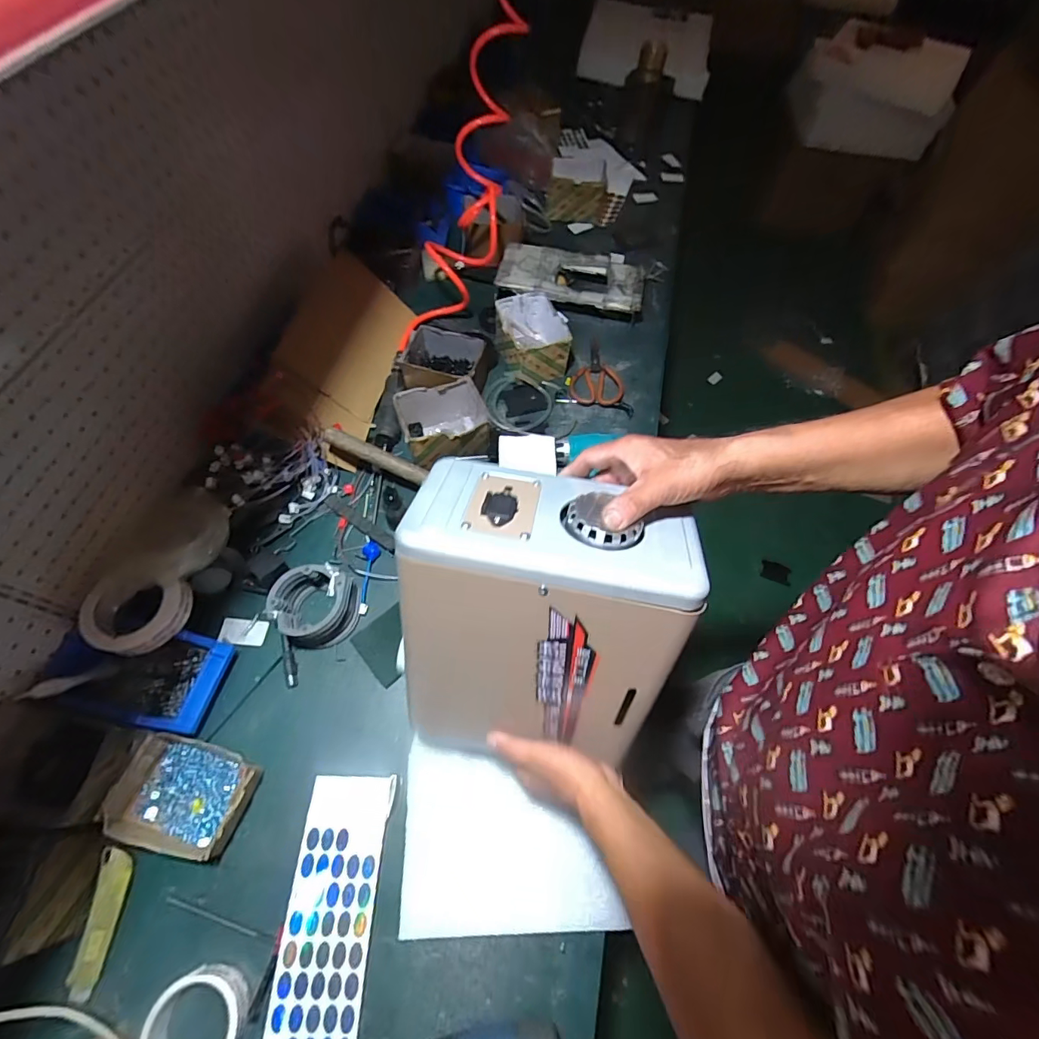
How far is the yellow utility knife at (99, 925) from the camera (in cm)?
51.3
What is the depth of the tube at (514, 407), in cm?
88.0
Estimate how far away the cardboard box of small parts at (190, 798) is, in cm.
55.7
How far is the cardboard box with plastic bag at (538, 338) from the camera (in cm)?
91.2
